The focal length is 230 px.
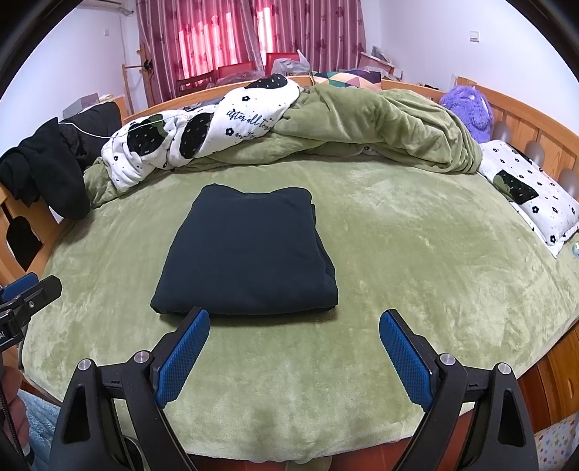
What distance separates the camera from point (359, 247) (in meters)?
0.409

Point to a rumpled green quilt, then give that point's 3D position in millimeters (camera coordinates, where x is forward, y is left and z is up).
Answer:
(382, 125), at (593, -278, 336)

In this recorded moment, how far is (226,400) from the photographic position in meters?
0.224

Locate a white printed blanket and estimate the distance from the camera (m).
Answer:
(201,136), 0.649 m

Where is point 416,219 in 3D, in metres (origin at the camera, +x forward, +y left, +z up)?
(0.460, -0.285, 0.041)

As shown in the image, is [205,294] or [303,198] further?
[303,198]

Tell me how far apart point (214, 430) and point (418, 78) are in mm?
2259

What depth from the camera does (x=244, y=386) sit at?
0.785ft

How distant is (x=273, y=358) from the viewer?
0.268 meters

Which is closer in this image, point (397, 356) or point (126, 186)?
point (397, 356)

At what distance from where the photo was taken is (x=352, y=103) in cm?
57.2

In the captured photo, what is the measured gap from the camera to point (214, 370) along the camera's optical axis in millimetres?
256

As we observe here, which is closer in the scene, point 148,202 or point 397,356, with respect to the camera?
point 397,356

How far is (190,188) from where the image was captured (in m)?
0.650

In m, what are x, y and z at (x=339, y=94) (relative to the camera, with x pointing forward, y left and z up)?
(0.591, -0.150, 0.434)

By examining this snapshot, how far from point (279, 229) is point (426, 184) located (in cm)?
49.1

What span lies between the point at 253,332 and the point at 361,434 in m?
0.204

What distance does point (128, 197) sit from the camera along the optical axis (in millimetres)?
680

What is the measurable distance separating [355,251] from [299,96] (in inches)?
24.00
